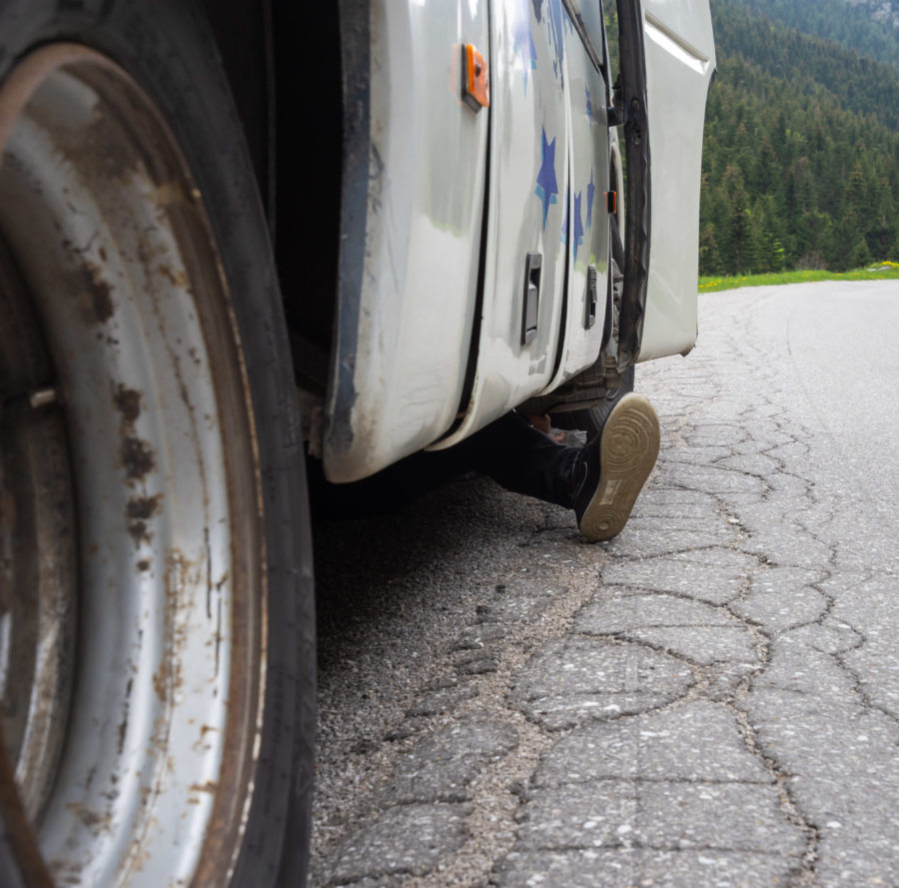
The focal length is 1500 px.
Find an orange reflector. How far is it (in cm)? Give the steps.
Position in the image: (475, 79)
Edges: (469, 43), (479, 110)
Apparent size = √((479 − 469)² + (110 − 43)²) = 68 px
True size ≈ 9.2 cm
Distance from the camera = focal length × true size ÷ apparent size = 1500 × 9.2 ÷ 68 = 202.9 cm
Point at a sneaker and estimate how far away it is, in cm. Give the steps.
Position in the image: (615, 468)
Edges: (587, 538), (643, 397)
Apparent size = √((643 − 587)² + (538 − 397)²) = 152 px
True size ≈ 30.3 cm
Distance from the camera = focal length × true size ÷ apparent size = 1500 × 30.3 ÷ 152 = 299.0 cm
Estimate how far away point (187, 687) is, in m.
1.722
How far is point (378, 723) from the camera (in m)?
2.275
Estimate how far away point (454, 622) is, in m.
2.627
